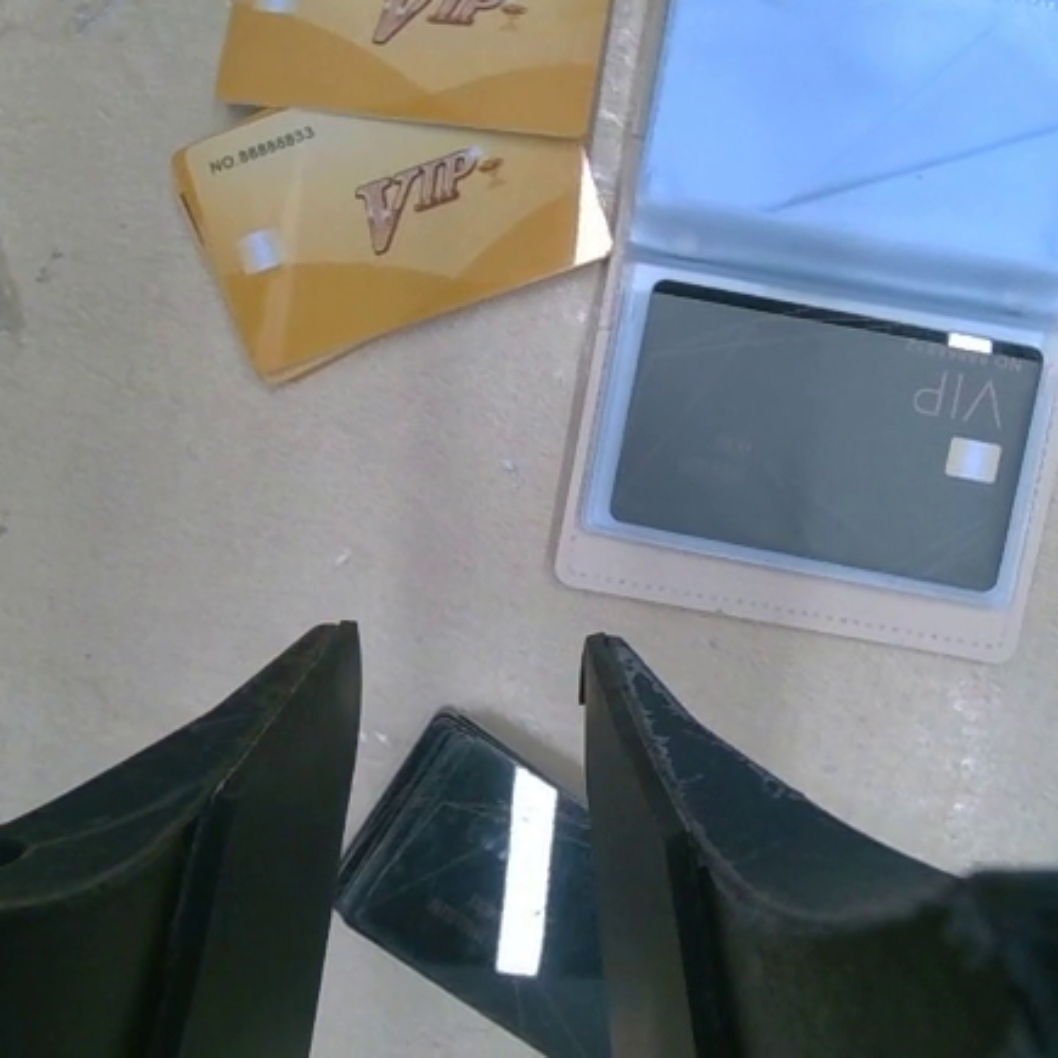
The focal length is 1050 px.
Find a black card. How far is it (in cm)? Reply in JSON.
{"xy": [828, 426], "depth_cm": 23.2}
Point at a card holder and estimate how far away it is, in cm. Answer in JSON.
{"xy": [891, 47], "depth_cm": 22.4}
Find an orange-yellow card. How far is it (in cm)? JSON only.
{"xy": [404, 18], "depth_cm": 23.7}
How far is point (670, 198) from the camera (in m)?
0.233
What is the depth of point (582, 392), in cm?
24.0
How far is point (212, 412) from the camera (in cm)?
24.8
